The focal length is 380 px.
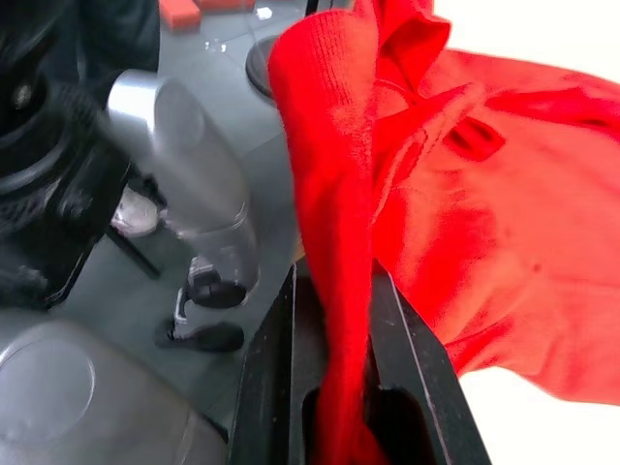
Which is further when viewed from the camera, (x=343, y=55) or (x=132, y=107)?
(x=132, y=107)

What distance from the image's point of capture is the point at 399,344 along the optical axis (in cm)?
6.5

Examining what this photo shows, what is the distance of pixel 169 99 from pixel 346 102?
0.933ft

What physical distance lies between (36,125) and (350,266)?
246 millimetres

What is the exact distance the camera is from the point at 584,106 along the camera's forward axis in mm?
242

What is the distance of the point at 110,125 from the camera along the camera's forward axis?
0.986 feet

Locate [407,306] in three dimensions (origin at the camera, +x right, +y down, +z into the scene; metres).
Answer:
(0.018, 0.014, 0.071)

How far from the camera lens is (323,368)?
63 mm

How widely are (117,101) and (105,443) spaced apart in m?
0.247

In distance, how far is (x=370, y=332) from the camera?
0.216ft

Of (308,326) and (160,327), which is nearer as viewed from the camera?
(308,326)

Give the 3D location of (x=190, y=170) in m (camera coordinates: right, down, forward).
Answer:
(-0.114, -0.056, 0.359)

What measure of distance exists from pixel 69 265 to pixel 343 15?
246 millimetres

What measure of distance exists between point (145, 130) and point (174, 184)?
2.56 inches

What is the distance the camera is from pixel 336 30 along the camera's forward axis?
0.091 metres

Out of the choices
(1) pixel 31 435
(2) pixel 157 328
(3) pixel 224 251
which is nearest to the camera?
(1) pixel 31 435

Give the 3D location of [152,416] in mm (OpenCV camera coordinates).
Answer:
(-114, 135, 271)

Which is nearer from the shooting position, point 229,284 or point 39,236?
point 39,236

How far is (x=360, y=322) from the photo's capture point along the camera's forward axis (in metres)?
0.066

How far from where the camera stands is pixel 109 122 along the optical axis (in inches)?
11.82

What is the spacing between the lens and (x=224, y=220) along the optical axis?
0.432 meters

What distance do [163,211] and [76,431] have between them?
229 mm

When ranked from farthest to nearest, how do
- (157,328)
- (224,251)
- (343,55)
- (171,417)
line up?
(157,328) > (224,251) > (171,417) > (343,55)
